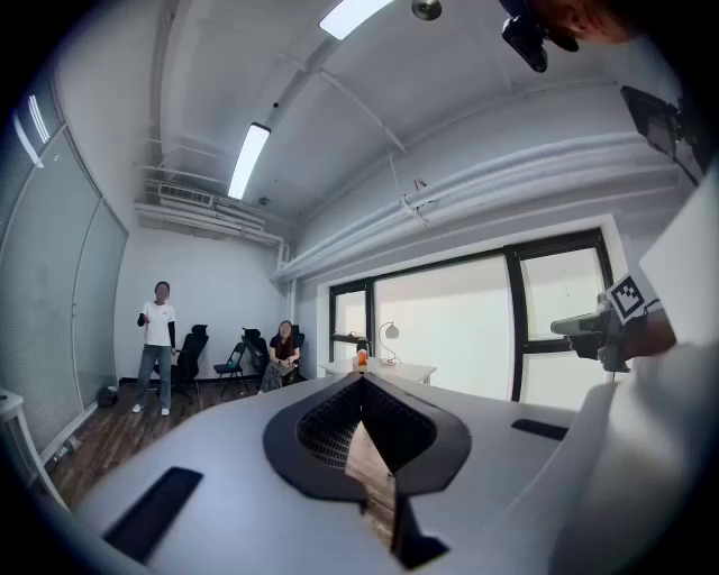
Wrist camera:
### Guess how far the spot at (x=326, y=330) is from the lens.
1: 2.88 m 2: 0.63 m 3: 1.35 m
1

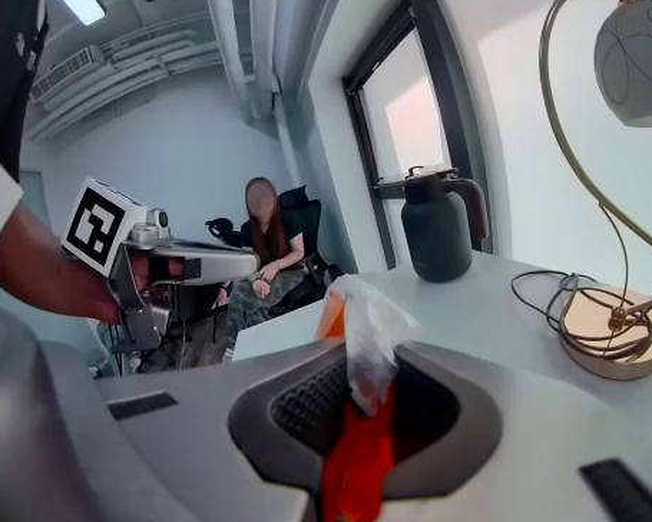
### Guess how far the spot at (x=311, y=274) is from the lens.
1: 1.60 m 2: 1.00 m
1

